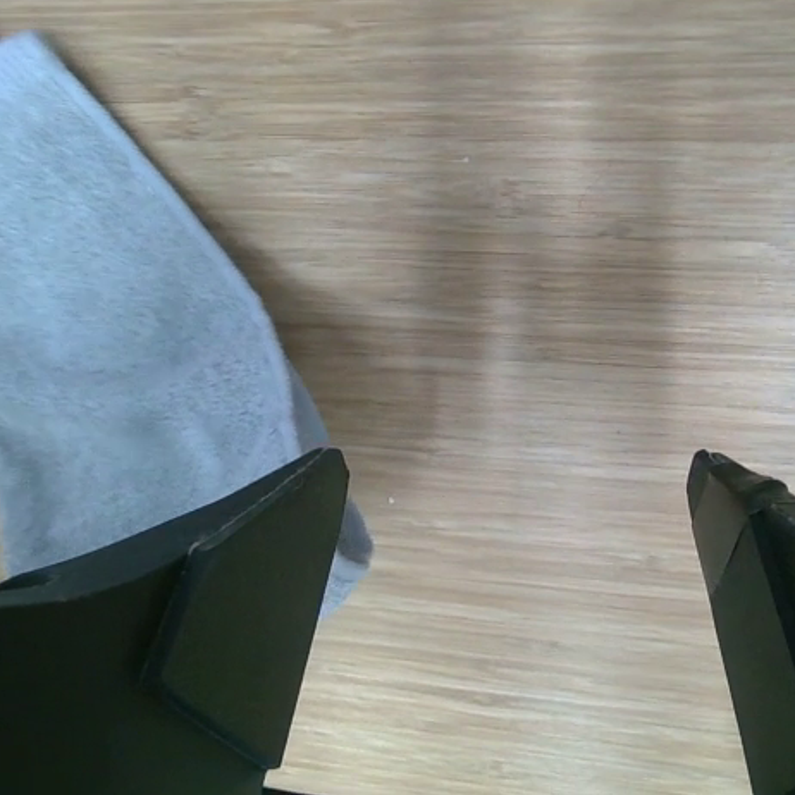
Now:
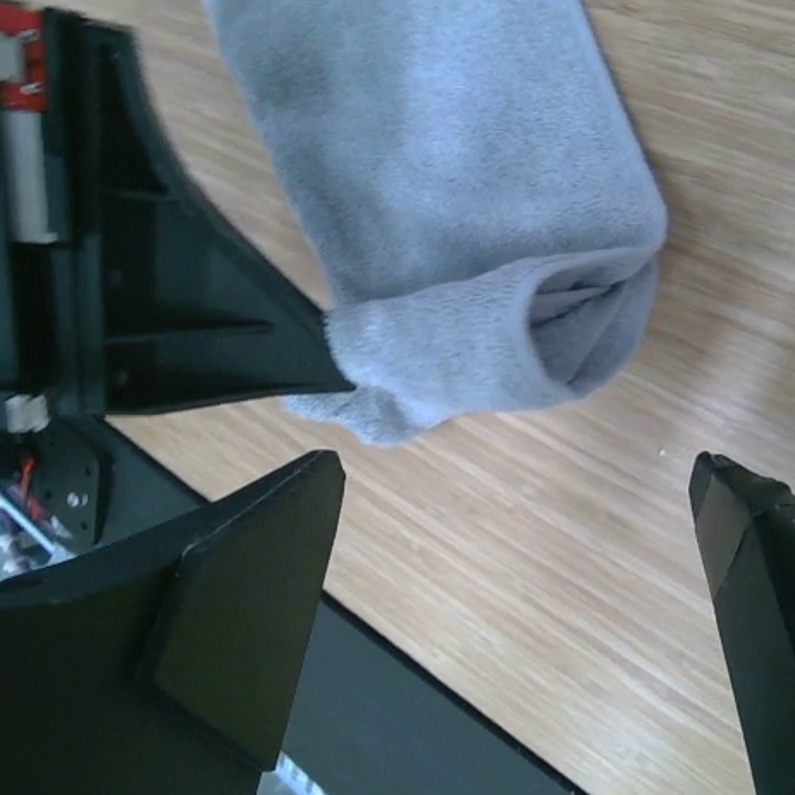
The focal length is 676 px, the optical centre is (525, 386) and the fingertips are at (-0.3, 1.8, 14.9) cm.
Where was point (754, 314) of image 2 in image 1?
[412, 357]
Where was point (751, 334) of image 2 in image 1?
[418, 375]
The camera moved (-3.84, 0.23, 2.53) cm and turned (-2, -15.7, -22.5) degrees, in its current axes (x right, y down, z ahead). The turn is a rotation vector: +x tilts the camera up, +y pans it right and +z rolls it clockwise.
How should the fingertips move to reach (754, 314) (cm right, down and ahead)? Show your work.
Match in image 1: (412, 357)
Lens distortion: small
With the camera's turn undone = (412, 357) rotated by (2, 15.7, 22.5) degrees = (618, 329)
Parallax in x = 618 - 754 = -136 px
Pixels from centre = 618 - 525 = 93 px
Depth = (focal length * move right - pixels from centre * move ahead) / parallax = (676 * (-3.84) - 93 * 2.53) / (-136) = (-2595.84 - 235.29) / (-136) = -2831.13 / (-136) = 20.8 cm
Right of the camera = (x - centre x) * depth / focal length = (754 - 525) * 20.8 / 676 = 7.0 cm
Down from the camera = (y - centre y) * depth / focal length = (314 - 386) * 20.8 / 676 = -2.2 cm
From the fingertips = (right, down, depth) - fingertips = (7.0, -2.2, 20.8) - (-0.3, 1.8, 14.9) = (7.3, -4.0, 5.9) cm
Would closing now pinch that exact spot? no
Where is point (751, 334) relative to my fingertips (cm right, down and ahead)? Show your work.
Match in image 1: (418, 375)
Lens distortion: small
With the camera's turn undone = (418, 375) rotated by (2, 15.7, 22.5) degrees = (617, 348)
Parallax in x = 617 - 751 = -134 px
Pixels from centre = 617 - 525 = 92 px
Depth = (focal length * move right - pixels from centre * move ahead) / parallax = (676 * (-3.84) - 92 * 2.53) / (-134) = (-2595.84 - 232.76) / (-134) = -2828.6 / (-134) = 21.1 cm
Right of the camera = (x - centre x) * depth / focal length = (751 - 525) * 21.1 / 676 = 7.1 cm
Down from the camera = (y - centre y) * depth / focal length = (334 - 386) * 21.1 / 676 = -1.6 cm
From the fingertips = (right, down, depth) - fingertips = (7.1, -1.6, 21.1) - (-0.3, 1.8, 14.9) = (7.4, -3.4, 6.2) cm
Would closing now pinch that exact spot? no
